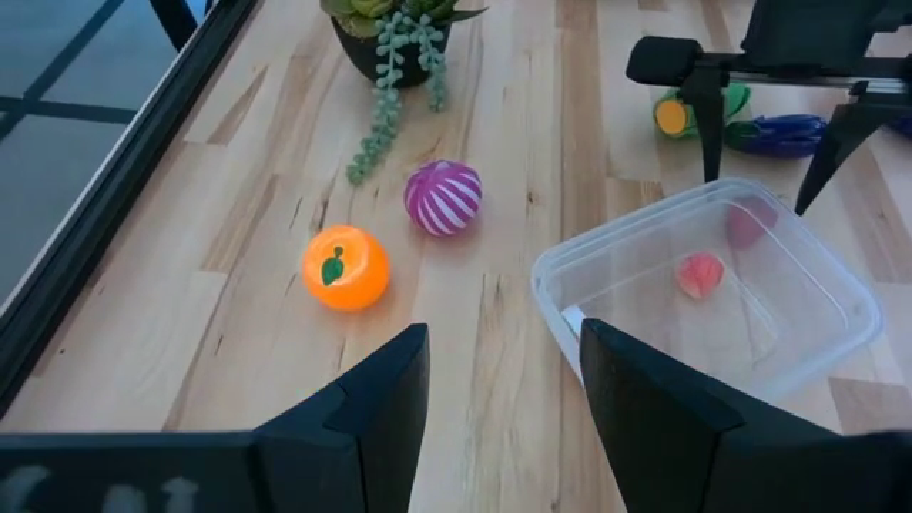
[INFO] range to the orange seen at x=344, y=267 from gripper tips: 18.2 centimeters
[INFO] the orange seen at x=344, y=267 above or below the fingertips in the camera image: above
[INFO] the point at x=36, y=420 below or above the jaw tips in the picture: below
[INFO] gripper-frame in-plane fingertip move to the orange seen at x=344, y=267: left 7.9 centimeters / down 4.1 centimeters
